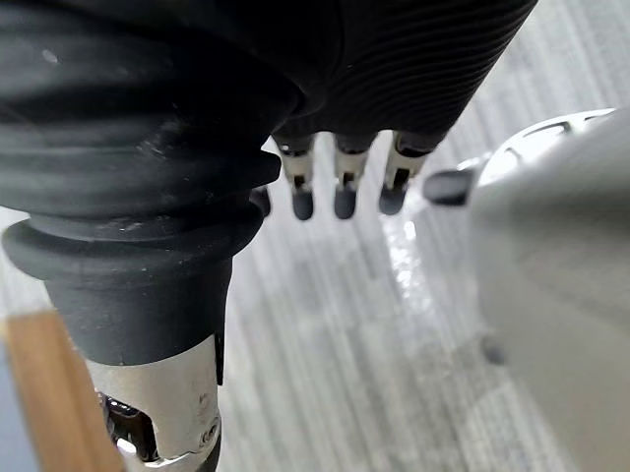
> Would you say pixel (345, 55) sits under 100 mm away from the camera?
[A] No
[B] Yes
B
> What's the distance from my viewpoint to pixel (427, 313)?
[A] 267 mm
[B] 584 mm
B
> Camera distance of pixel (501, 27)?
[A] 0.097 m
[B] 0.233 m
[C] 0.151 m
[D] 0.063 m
D
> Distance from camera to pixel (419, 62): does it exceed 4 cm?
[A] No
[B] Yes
B
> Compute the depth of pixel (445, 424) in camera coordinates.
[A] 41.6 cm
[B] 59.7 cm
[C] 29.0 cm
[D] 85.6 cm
B
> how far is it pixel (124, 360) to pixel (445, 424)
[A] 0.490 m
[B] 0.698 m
B
